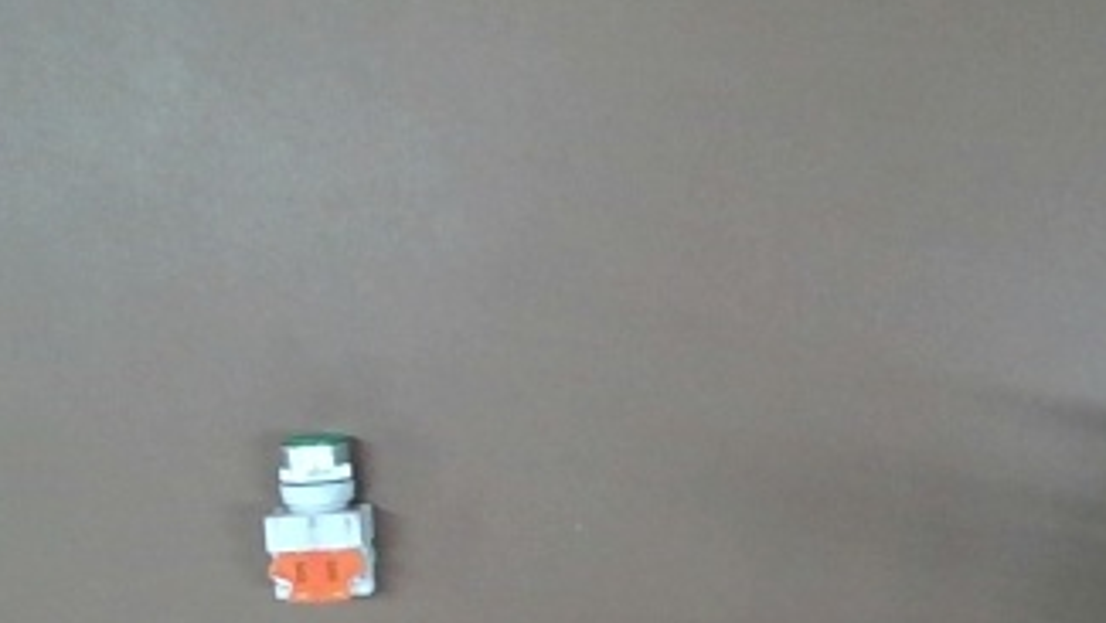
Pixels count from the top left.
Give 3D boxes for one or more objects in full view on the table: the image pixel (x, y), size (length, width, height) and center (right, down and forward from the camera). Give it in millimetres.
white and orange connector: [318, 539], [62, 38, 29], [-89, 81, 519] mm

